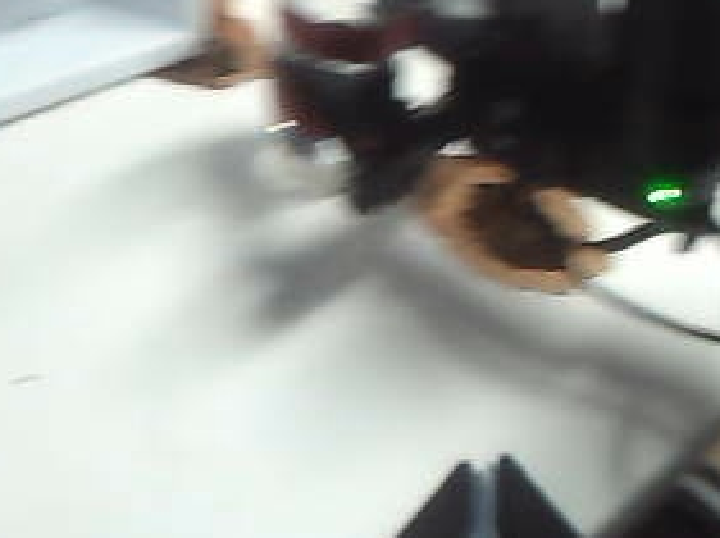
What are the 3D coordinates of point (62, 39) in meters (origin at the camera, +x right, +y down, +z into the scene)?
(-0.161, -0.126, 0.650)

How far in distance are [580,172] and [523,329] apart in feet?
0.333

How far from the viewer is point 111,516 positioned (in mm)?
452

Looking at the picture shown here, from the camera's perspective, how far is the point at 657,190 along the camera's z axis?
1.438 feet

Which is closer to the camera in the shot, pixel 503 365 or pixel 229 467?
pixel 229 467

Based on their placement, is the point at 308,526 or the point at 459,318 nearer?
the point at 308,526

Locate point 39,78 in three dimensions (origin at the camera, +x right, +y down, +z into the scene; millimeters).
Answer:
(-166, -100, 625)

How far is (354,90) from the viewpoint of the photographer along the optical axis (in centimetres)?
47.6

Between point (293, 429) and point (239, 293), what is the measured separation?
0.269ft

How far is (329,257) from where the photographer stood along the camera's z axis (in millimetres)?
560

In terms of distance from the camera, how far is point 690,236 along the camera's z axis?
0.461 meters

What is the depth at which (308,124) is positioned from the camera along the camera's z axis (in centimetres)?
49.4

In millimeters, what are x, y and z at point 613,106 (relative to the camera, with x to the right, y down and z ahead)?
(97, -62, 435)

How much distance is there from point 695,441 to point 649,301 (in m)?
0.081

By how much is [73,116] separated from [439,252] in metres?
0.212

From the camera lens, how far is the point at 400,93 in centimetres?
48.1

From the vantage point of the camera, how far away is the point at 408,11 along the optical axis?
0.467 meters

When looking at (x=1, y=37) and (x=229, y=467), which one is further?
(x=1, y=37)

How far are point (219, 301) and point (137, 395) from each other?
0.063 meters

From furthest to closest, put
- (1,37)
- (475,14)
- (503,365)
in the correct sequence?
(1,37), (503,365), (475,14)

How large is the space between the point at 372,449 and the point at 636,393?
12.2cm

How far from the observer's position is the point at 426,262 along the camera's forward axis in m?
0.561

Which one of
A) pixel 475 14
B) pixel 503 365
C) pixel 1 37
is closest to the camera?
pixel 475 14
